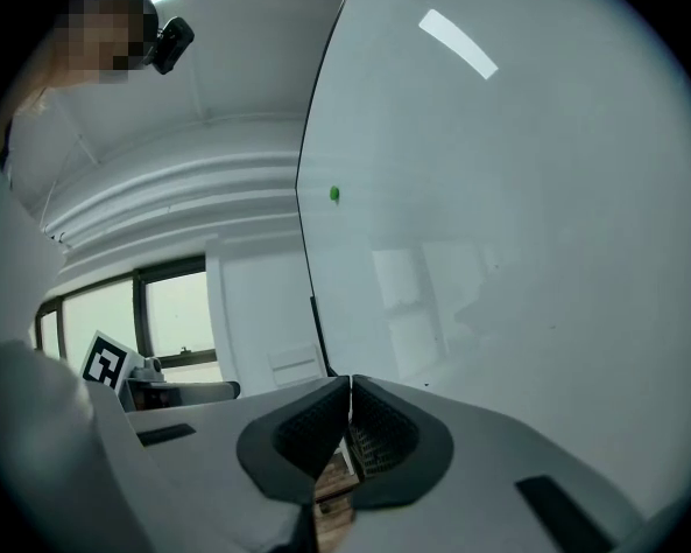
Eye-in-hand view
Give me the depth of the spot at pixel [487, 375].
A) 5.9 centimeters
B) 10.3 centimeters
C) 3.4 centimeters
B
Which of the two, the magnet at pixel [333, 194] or the spot at pixel [295, 153], is further from the camera?
A) the magnet at pixel [333, 194]
B) the spot at pixel [295, 153]
B
depth check: the spot at pixel [488, 323] vs the spot at pixel [449, 235], which is farther
A) the spot at pixel [449, 235]
B) the spot at pixel [488, 323]
A
